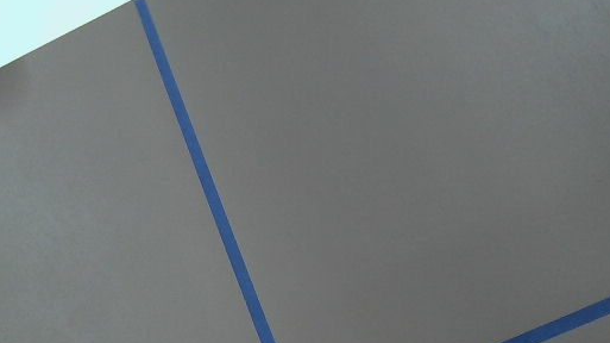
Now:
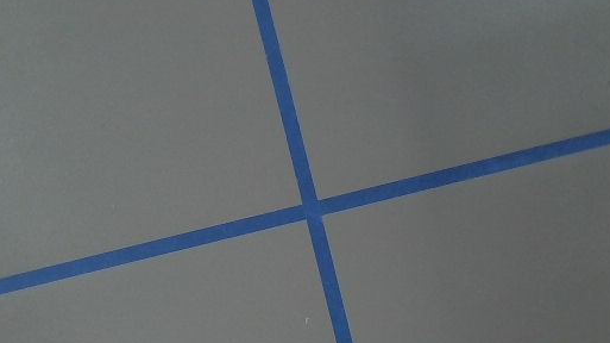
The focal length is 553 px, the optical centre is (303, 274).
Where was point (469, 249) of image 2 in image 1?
out of view
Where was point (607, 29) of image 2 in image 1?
[545, 223]
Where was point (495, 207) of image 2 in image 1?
out of view
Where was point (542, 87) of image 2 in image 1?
[495, 286]
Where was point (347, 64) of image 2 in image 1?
[315, 297]
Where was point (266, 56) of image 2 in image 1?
[245, 302]
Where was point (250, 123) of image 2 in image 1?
out of view
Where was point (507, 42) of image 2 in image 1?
[453, 252]
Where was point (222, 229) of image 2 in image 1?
out of view
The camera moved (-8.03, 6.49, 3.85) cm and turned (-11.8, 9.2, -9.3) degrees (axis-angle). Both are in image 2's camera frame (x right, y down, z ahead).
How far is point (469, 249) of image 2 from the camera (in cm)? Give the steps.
Match in image 1: out of view, so can't triangulate
Depth: about 35.3 cm
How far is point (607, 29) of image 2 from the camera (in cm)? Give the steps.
Match in image 1: (545, 223)
Lens distortion: small
Corrected for the turn = (545, 223) rotated by (11.8, -9.2, 9.3) degrees = (465, 143)
Parallax in x = 465 - 607 = -142 px
Pixels from centre = 465 - 303 = 162 px
Depth = (focal length * move right - pixels from centre * move ahead) / parallax = (553 * (-8.03) - 162 * 3.85) / (-142) = (-4440.59 - 623.7) / (-142) = -5064.29 / (-142) = 35.7 cm
